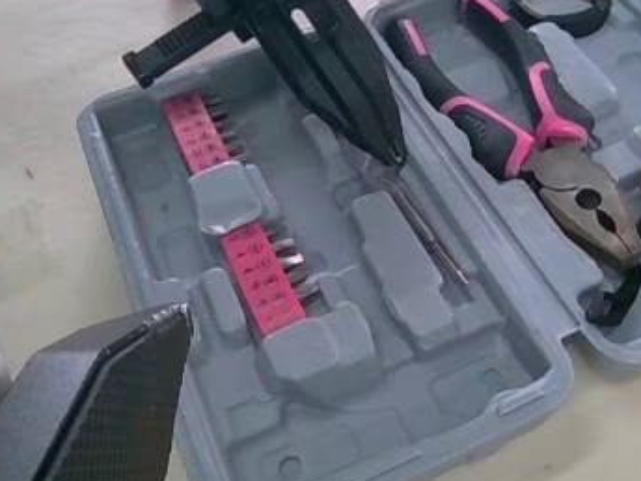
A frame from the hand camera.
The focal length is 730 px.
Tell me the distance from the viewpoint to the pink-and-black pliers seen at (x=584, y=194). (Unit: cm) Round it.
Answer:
27 centimetres
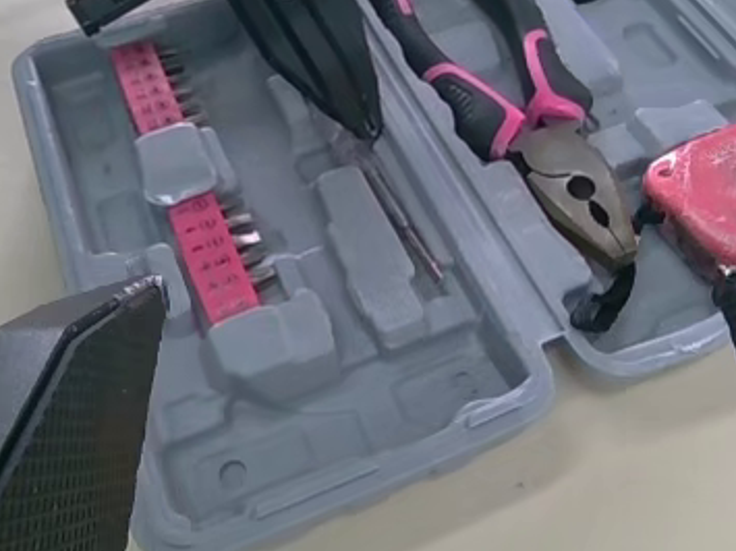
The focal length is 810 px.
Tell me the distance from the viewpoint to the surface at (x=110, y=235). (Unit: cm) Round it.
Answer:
27 centimetres
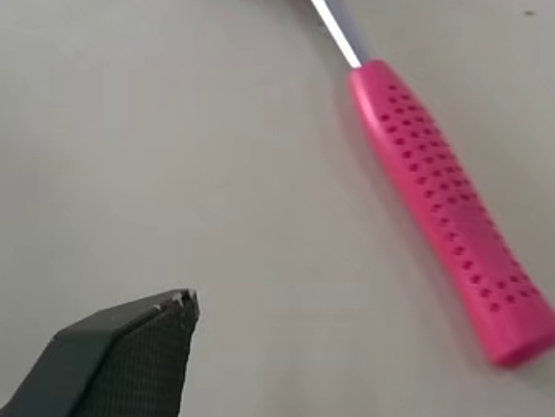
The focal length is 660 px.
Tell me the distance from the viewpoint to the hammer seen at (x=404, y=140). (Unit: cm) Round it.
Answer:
19 centimetres
